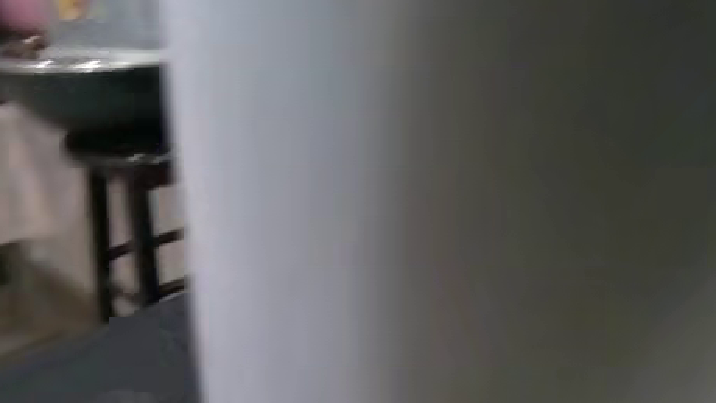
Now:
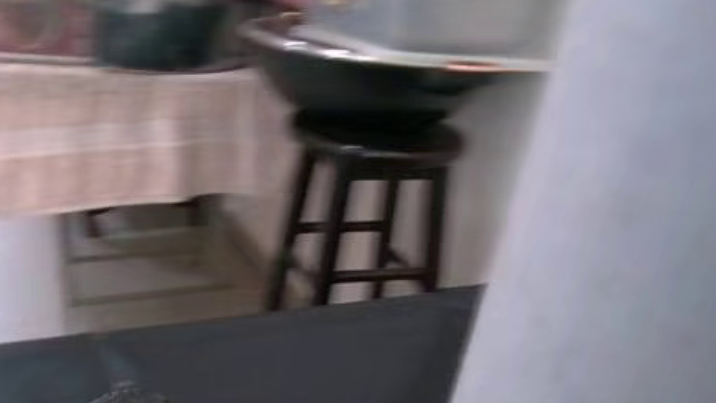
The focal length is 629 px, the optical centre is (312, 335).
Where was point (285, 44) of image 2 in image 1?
[35, 67]
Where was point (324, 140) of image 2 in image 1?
[106, 157]
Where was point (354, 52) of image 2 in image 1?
[105, 60]
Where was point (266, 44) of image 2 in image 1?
[15, 71]
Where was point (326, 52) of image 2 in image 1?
[77, 66]
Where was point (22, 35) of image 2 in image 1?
out of view
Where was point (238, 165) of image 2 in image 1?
[25, 206]
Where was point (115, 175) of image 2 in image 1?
out of view
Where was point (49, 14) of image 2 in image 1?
out of view
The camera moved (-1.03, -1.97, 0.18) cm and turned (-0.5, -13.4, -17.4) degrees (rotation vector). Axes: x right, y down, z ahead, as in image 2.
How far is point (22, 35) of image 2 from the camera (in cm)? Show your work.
Match in image 1: out of view, so can't triangulate
Depth ≈ 83.9 cm
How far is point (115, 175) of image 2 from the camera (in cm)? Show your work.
Match in image 1: out of view, so can't triangulate
Depth ≈ 98.3 cm
